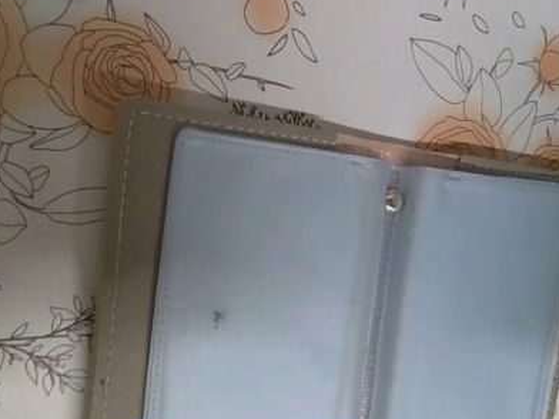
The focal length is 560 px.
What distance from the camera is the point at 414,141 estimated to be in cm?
16.9

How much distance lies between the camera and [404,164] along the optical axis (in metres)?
0.159

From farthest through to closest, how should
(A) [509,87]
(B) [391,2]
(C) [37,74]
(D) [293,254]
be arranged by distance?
(A) [509,87]
(B) [391,2]
(D) [293,254]
(C) [37,74]

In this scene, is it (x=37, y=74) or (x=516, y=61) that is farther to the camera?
(x=516, y=61)

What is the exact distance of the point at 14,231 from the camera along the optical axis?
120mm

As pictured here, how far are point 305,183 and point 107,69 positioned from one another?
55 mm

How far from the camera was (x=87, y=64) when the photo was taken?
0.126 m

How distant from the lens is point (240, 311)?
13.6cm

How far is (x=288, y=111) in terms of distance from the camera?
150 mm

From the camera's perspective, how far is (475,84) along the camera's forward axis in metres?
0.178

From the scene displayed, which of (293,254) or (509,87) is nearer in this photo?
(293,254)

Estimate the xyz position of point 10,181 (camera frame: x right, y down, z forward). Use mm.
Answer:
(-60, -6, 119)

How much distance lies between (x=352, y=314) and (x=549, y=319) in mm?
75

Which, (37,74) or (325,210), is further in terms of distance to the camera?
(325,210)

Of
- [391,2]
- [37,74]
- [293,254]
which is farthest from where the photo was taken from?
[391,2]

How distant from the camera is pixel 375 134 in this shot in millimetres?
163

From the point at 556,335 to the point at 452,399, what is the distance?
45 millimetres

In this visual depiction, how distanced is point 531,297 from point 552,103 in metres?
0.065

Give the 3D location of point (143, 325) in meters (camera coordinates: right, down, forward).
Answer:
(-0.032, 0.027, 0.125)

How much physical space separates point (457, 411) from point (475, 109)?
9.2cm

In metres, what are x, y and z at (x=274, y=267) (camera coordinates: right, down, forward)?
(-0.001, 0.015, 0.139)

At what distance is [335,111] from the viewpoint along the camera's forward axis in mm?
156

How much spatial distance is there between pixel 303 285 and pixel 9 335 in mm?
72
